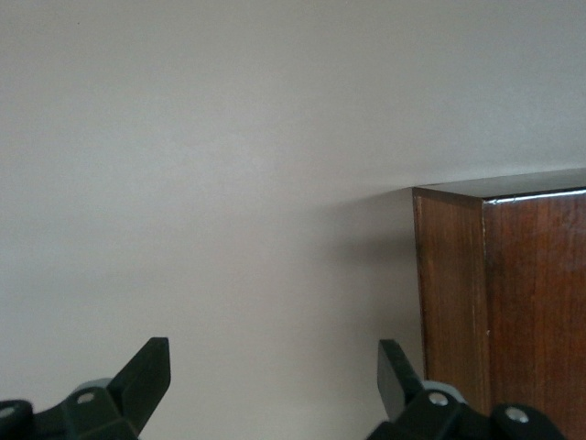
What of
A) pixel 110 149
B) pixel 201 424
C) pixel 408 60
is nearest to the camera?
pixel 408 60

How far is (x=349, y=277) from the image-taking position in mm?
514

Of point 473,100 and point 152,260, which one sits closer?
point 473,100

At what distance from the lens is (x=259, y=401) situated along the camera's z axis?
0.551 metres

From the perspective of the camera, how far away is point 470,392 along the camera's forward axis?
1.154 ft

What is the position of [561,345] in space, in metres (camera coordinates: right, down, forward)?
(0.222, 0.101, 0.293)

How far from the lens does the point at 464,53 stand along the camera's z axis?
46.2 centimetres

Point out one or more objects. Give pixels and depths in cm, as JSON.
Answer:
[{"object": "box", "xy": [498, 293], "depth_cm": 29.1}]

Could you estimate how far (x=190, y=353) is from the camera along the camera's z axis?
21.50 inches

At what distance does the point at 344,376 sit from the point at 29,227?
20.78 inches

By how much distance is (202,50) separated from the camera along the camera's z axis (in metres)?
0.482

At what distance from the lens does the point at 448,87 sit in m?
0.469

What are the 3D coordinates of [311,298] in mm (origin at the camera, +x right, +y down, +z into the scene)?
(23, 109, 522)

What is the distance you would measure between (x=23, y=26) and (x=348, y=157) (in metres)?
0.487

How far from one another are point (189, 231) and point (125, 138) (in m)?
0.159

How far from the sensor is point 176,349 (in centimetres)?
54.7

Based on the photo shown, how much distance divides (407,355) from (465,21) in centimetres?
46.6

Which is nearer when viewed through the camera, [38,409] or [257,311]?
[257,311]
